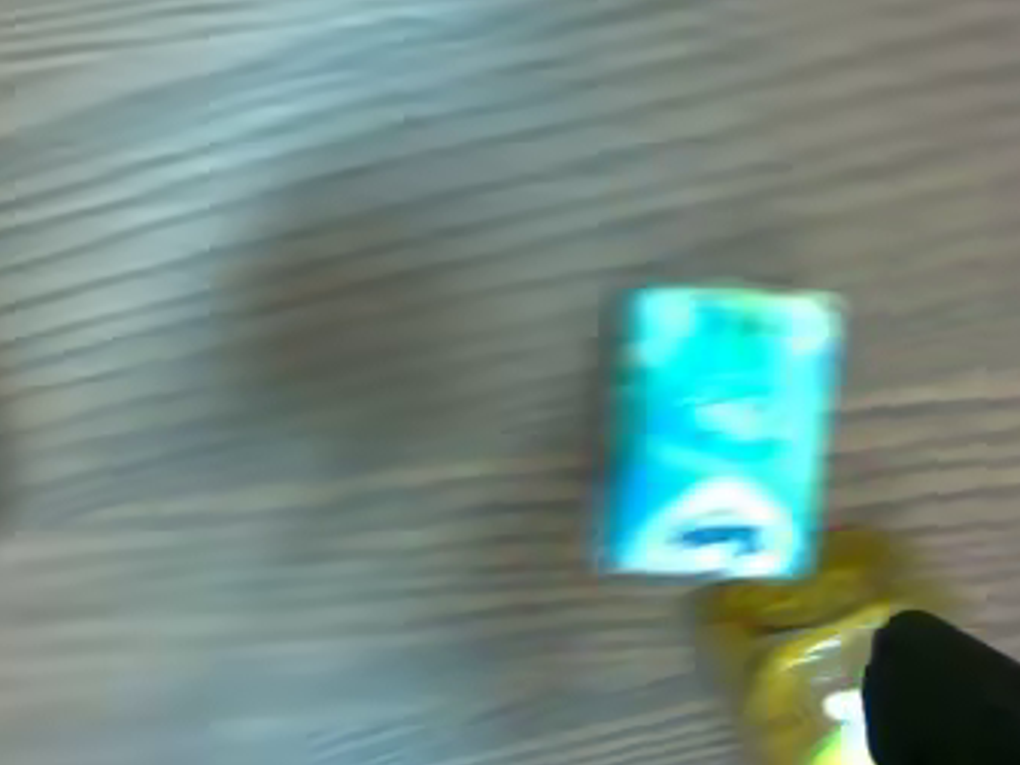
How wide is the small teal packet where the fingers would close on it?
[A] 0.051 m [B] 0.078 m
A
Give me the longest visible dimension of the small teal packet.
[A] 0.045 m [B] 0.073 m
B
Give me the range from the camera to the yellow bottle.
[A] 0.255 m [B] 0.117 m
A
